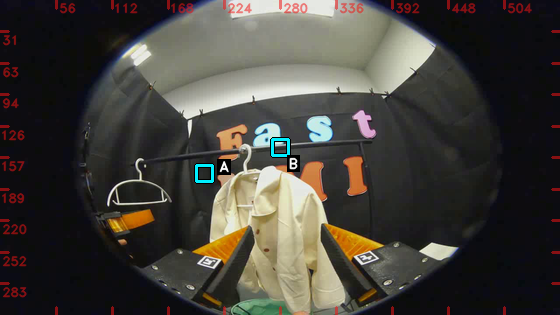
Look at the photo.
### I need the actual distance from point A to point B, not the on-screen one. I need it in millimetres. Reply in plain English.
Best guess: 973 mm.

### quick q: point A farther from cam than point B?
Yes

